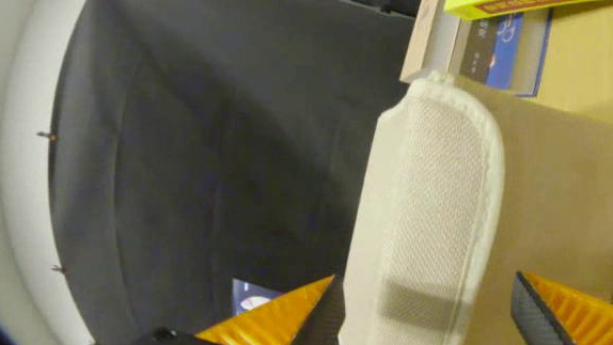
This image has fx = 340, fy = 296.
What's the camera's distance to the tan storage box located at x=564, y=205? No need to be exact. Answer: approx. 140 millimeters
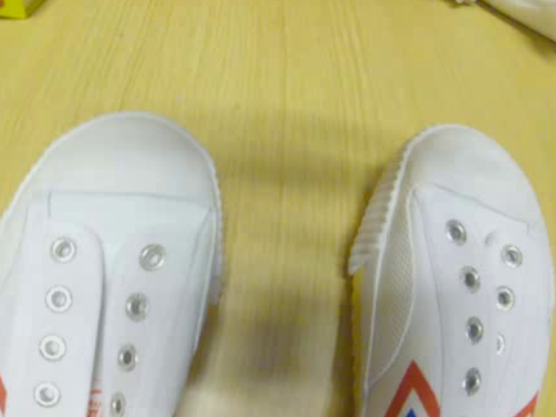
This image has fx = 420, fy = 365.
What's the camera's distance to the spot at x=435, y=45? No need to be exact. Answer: approx. 249 millimeters
